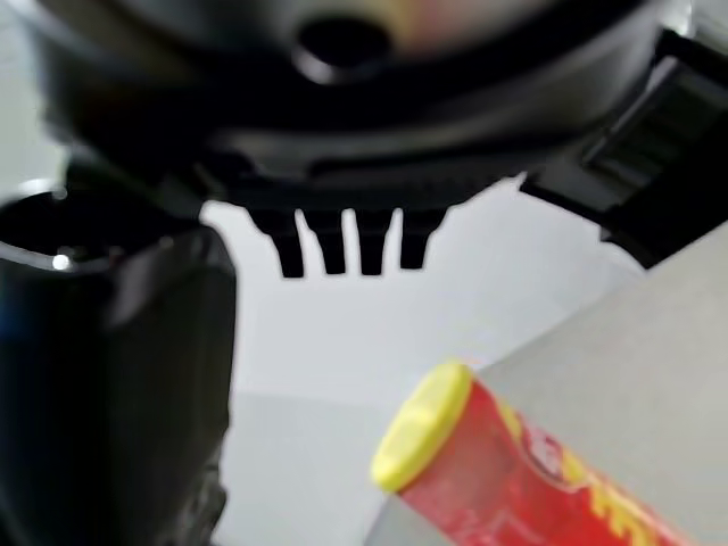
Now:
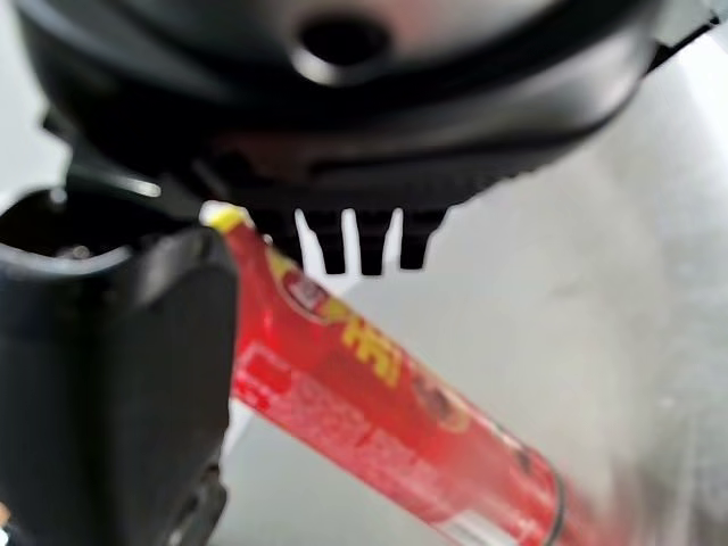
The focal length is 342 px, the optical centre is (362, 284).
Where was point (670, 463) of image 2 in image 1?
out of view
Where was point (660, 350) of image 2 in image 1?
out of view
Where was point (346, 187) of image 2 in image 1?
on the gripper
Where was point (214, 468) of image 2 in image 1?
on the gripper
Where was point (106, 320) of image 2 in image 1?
on the gripper
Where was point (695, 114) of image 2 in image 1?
out of view
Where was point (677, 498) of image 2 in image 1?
out of view
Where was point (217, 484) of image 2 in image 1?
on the gripper
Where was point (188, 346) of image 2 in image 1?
on the gripper
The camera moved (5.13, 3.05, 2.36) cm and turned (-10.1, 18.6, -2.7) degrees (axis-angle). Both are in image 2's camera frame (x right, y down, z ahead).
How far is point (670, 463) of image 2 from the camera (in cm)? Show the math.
Same point in image 1: out of view, so can't triangulate
Estimated depth ≈ 14.1 cm
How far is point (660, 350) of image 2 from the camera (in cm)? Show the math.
Same point in image 1: out of view, so can't triangulate
Estimated depth ≈ 17.2 cm
